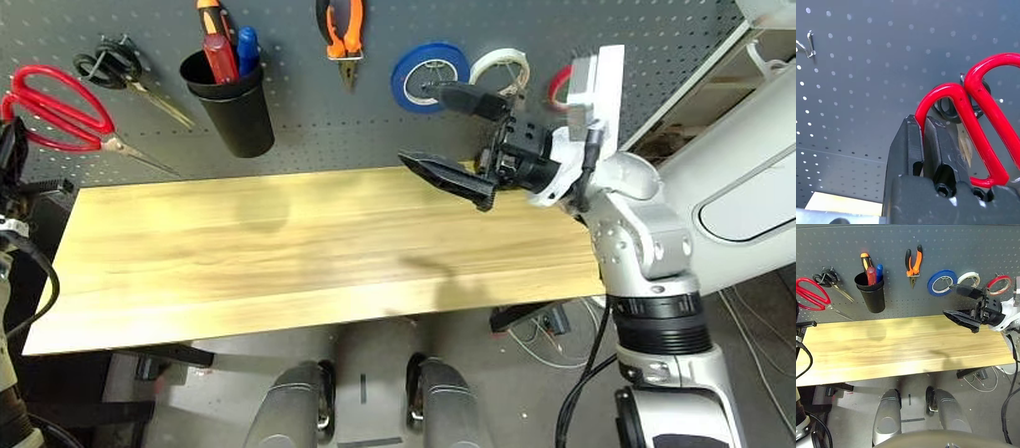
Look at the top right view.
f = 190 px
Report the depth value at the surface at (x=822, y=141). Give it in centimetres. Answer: About 32.0 centimetres
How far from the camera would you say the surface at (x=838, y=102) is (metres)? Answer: About 0.272 metres
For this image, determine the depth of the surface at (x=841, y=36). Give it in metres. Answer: About 0.221 metres
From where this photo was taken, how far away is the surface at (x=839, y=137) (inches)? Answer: About 12.2 inches
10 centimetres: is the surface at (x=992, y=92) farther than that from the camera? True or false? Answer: True
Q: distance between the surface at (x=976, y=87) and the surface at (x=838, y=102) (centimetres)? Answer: About 22.2 centimetres
